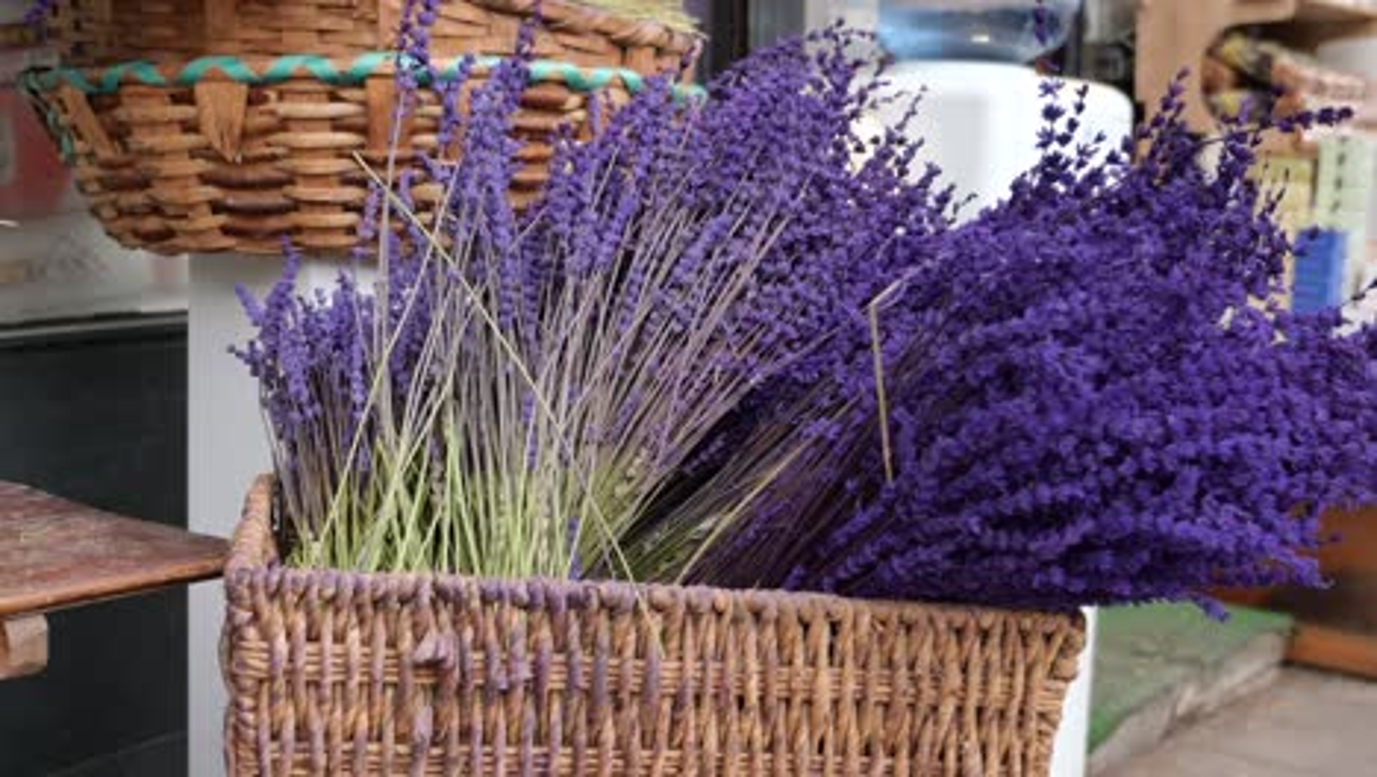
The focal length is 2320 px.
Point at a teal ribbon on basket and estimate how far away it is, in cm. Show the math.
Location: (310, 69)
Opposite edges: (22, 86), (698, 86)
Span in the image = 698 − 22 = 676 px
Real span ≈ 43.3 cm
Distance = focal length × real span ÷ span in the image = 2320 × 43.3 ÷ 676 = 148.6 cm
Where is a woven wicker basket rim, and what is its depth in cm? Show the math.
Location: (589, 593)
Opposite edges: (230, 557), (1078, 628)
Span in the image = √((1078 − 230)² + (628 − 557)²) = 851 px
Real span ≈ 43.7 cm
Distance = focal length × real span ÷ span in the image = 2320 × 43.7 ÷ 851 = 119.1 cm
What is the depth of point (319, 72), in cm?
147.9
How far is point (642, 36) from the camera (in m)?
1.613
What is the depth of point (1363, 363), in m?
1.239
